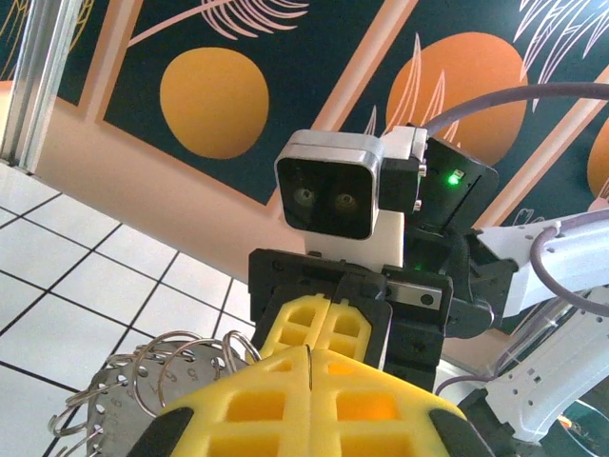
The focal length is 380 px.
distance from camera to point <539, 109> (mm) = 610
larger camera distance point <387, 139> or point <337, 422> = point <387, 139>
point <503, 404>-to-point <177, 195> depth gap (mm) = 242
